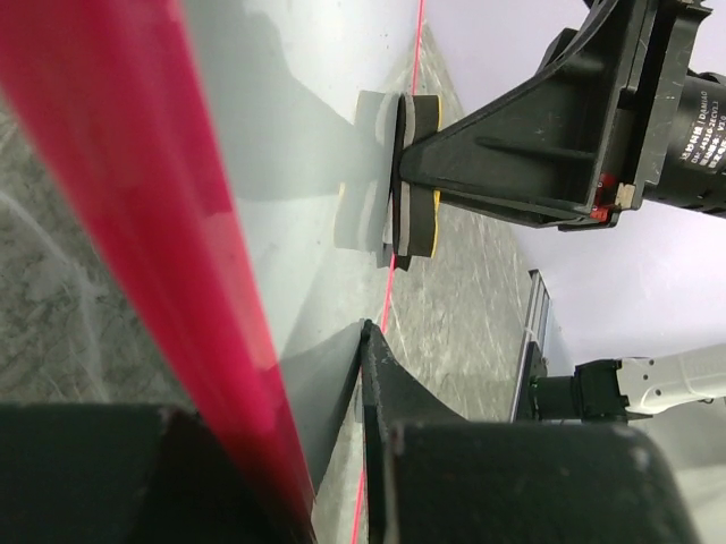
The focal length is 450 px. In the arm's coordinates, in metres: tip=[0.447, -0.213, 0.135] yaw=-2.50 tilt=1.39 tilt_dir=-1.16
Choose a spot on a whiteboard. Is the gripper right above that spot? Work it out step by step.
Whiteboard: pixel (302, 125)
Going straight down, the gripper lands at: (157, 367)
Error right in the picture ≈ -0.063 m (measured in the arm's xy plane; from this camera angle, the point appears right of the landing spot)
Error up in the picture ≈ 0.018 m
Picture right, in the arm's axes = (cos(yaw), sin(yaw)) = (cos(-2.50), sin(-2.50)) = (-0.801, -0.598)
Picture up, in the arm's axes = (-sin(yaw), cos(yaw)) = (0.598, -0.801)
Move = error right × picture right + error up × picture up = -0.063 × (-0.801, -0.598) + 0.018 × (0.598, -0.801) = (0.061, 0.023) m
Goal = tip + move = (0.447, -0.213) + (0.061, 0.023) = (0.508, -0.190) m
Distance to move = √(0.061² + 0.023²) = 0.065 m
Lined up (within 0.02 m)? 0.065 ≥ 0.02, so no
